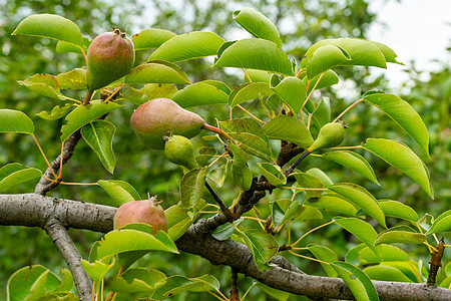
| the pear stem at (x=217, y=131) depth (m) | 0.52 |
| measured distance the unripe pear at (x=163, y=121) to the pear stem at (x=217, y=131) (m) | 0.05 |
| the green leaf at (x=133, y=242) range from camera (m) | 0.43 |
